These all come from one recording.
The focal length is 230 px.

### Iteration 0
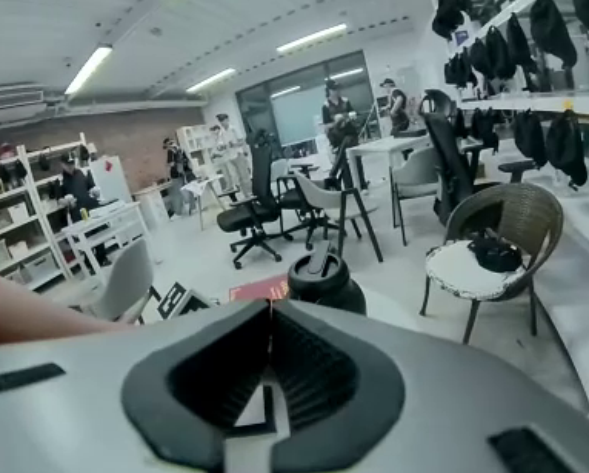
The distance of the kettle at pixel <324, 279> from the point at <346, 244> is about 6.2 feet.
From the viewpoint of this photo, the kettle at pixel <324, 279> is 1.1 feet away.
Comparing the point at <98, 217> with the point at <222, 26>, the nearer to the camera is the point at <98, 217>.
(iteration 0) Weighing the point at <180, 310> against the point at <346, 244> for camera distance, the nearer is the point at <180, 310>.
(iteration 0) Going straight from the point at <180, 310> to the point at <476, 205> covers 4.3 feet.

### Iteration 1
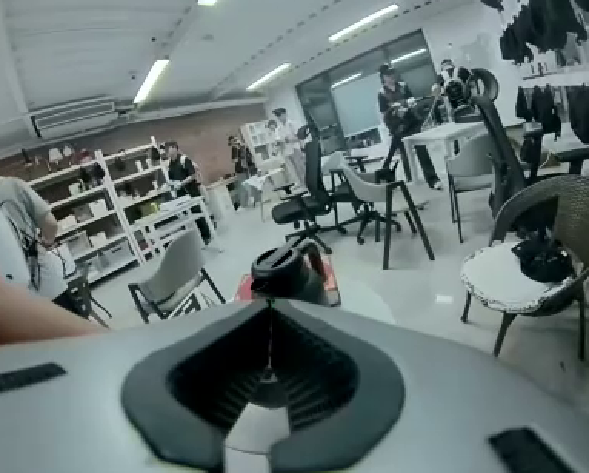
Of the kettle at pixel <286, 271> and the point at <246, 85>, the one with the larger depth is the point at <246, 85>.
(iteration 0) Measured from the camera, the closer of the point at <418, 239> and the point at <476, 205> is the point at <476, 205>.
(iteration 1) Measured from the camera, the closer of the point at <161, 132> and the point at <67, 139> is the point at <67, 139>.
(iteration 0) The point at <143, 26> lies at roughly 5.7 feet from the camera.
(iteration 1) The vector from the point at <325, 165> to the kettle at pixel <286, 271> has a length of 7.5 feet.
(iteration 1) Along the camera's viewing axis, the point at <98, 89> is 7.7 feet out.
